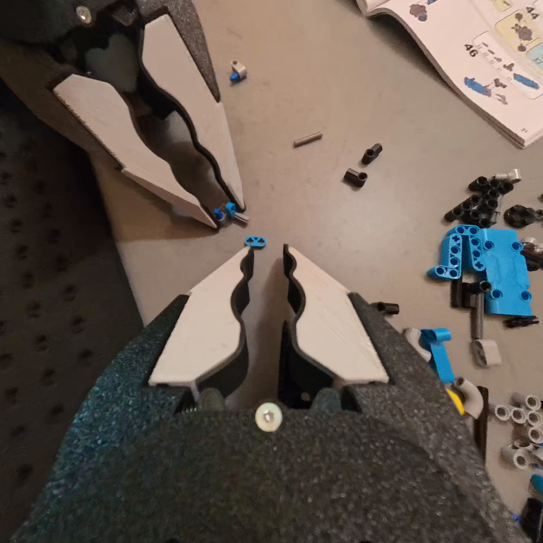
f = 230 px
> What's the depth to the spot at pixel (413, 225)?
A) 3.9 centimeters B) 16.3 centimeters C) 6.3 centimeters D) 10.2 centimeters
B
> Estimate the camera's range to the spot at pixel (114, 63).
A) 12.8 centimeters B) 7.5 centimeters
A
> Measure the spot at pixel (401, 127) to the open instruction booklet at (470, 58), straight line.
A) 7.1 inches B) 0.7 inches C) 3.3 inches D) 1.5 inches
C
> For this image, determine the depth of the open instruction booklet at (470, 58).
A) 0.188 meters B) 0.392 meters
A
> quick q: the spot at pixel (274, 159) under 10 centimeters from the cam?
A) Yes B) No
B
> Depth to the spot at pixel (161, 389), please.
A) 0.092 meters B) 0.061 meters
B
